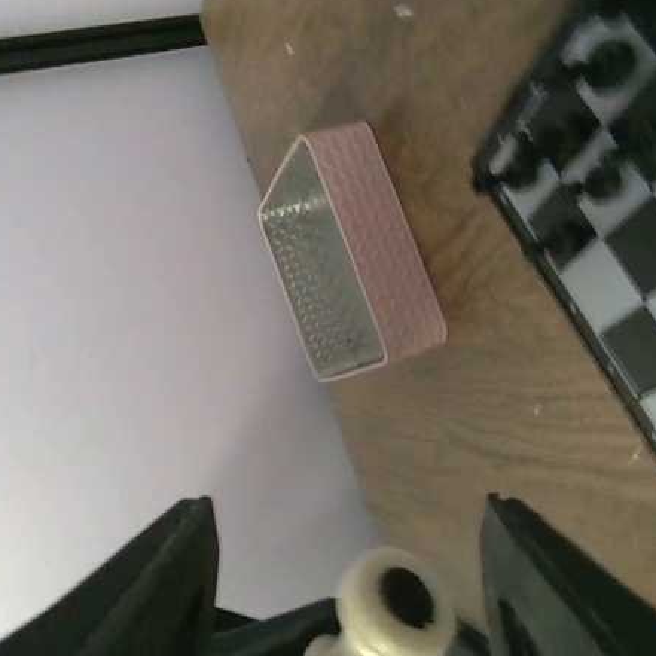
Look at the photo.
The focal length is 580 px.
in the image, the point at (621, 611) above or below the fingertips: below
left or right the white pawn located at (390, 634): right
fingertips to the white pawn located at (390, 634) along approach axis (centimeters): 4.1
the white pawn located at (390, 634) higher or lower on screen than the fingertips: lower
